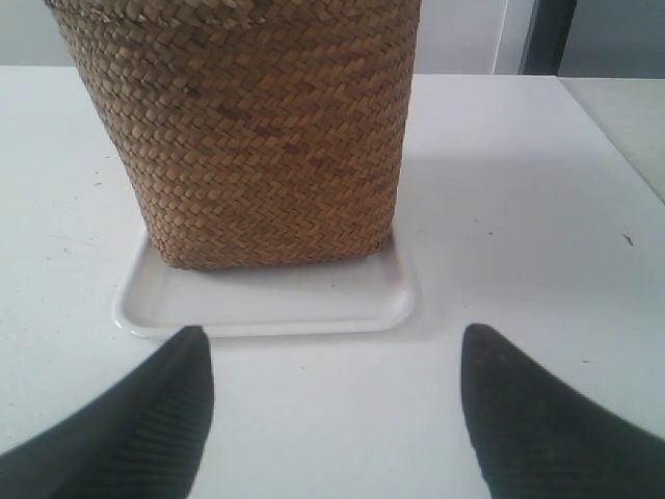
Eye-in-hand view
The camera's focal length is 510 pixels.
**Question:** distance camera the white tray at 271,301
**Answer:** 0.350 m

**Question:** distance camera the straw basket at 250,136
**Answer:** 0.279 m

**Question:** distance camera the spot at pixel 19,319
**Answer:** 0.337 m

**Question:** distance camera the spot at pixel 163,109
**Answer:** 0.263 m

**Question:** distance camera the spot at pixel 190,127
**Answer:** 0.271 m

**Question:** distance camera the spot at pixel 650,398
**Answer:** 0.294 m

